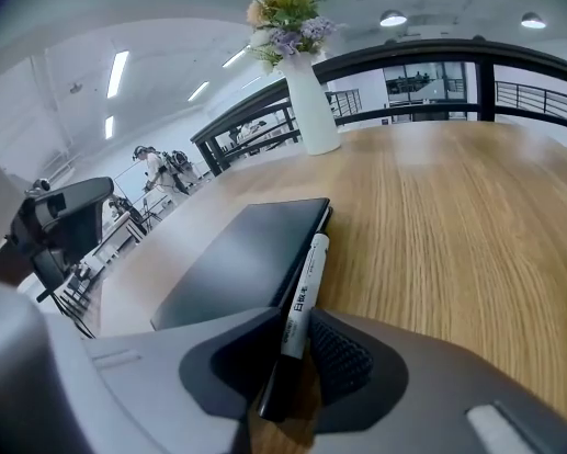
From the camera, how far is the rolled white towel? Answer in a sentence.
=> I don't see the rolled white towel anywhere in the frame.
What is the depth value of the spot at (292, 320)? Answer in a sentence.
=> The photo places the spot at (292, 320) at a depth of 4.0 inches.
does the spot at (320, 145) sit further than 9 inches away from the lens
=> Yes
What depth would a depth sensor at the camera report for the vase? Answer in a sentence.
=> The vase appears at a camera distance of 12.9 inches.
